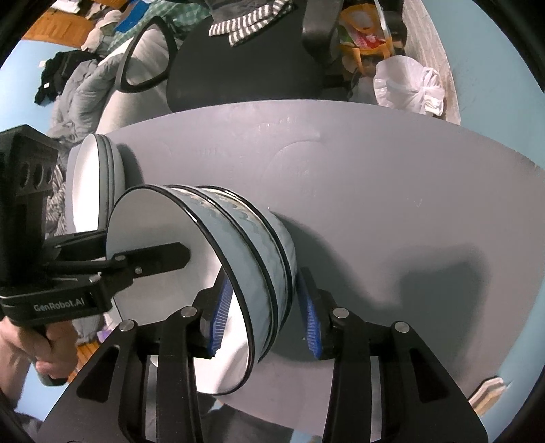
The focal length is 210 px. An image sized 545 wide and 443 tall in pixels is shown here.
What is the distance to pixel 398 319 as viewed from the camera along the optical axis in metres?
0.129

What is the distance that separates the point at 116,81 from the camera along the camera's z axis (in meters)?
0.374

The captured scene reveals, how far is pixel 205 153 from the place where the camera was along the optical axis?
18.3 cm

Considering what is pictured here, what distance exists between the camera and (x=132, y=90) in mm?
412

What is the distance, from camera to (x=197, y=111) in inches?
7.18

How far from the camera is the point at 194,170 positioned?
189 mm

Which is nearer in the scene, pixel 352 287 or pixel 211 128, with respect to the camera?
pixel 352 287

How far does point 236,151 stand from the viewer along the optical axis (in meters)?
0.169

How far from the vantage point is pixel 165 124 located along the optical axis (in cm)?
20.2

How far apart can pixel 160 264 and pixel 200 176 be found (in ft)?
0.315

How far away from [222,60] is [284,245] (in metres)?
0.515

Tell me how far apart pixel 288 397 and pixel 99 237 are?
25.0 centimetres

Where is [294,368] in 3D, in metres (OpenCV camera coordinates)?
(0.030, 0.144, 0.169)

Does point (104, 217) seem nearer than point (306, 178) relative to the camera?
No

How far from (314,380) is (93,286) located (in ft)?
0.668

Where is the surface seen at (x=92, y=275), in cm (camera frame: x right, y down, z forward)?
(-9.0, 2.8, 8.1)

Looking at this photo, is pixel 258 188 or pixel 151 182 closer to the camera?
pixel 258 188

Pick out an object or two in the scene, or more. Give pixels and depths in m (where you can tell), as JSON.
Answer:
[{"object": "striped cloth", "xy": [248, 20]}, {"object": "black office chair", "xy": [245, 64], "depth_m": 0.382}, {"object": "knotted white plastic bag", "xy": [408, 85], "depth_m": 0.331}]
